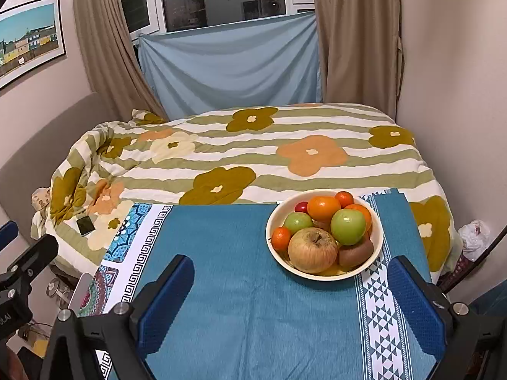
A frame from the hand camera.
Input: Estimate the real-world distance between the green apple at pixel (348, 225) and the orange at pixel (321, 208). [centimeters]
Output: 6.6 cm
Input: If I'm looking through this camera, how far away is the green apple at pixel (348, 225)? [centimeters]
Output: 33.6 cm
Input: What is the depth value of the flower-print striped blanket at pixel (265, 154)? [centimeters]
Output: 97.8 cm
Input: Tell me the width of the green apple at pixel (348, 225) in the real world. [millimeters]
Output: 53 mm
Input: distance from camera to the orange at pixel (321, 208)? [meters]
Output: 0.388 m
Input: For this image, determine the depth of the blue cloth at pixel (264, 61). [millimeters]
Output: 1425 mm
